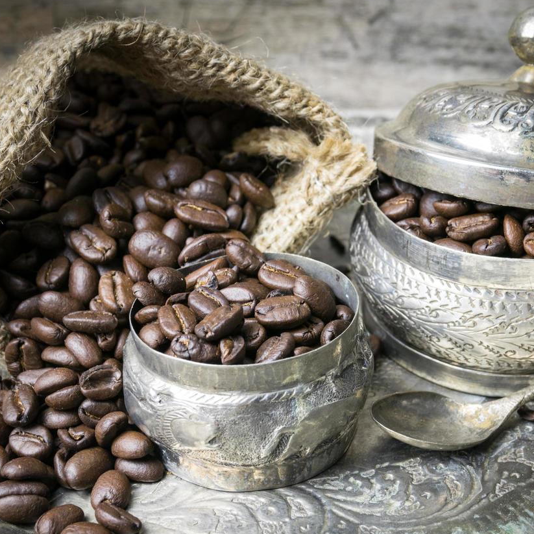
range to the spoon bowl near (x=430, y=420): 261 mm
